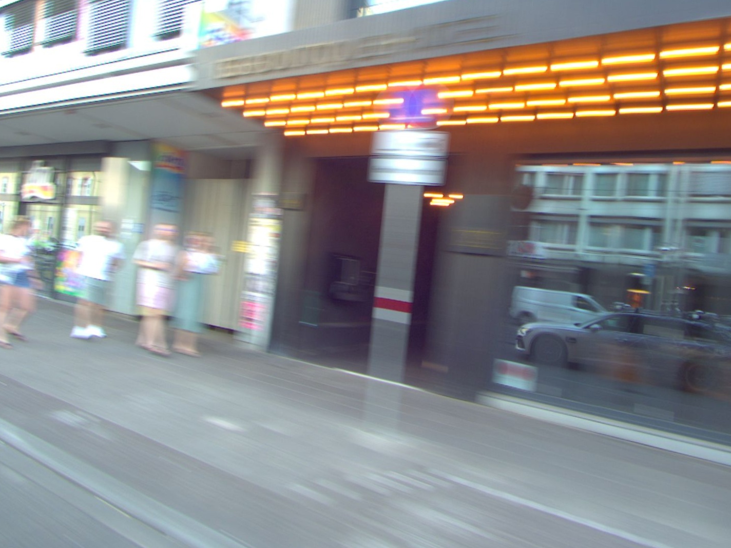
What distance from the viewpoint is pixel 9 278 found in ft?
22.7

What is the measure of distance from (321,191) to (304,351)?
2475mm

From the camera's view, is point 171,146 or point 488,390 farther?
point 171,146

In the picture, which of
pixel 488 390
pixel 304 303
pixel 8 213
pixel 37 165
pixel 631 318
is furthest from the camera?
pixel 8 213

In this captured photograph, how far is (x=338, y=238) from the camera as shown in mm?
8859

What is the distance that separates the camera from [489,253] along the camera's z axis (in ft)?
20.3

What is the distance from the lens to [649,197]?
215 inches

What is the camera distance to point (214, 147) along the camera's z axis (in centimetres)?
1025

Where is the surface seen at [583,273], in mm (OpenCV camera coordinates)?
(2626, -3, 6027)

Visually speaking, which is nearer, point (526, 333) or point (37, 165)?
point (526, 333)

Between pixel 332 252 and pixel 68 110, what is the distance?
4966 mm

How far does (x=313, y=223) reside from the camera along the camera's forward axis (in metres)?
8.01

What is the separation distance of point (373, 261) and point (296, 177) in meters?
2.61

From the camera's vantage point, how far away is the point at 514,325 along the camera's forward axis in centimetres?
624

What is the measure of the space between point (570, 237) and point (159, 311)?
5.70 m

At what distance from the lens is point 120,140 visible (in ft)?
34.0

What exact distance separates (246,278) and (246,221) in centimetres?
105

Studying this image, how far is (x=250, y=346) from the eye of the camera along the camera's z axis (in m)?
8.32

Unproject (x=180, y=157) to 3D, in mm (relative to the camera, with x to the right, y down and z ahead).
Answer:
(-3782, -2304, 10601)

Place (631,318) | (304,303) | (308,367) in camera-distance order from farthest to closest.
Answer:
(631,318)
(304,303)
(308,367)

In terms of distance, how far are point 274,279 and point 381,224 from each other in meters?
2.81

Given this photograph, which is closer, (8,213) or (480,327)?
(480,327)

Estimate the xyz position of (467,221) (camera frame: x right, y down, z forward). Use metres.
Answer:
(1.29, -0.63, 6.37)
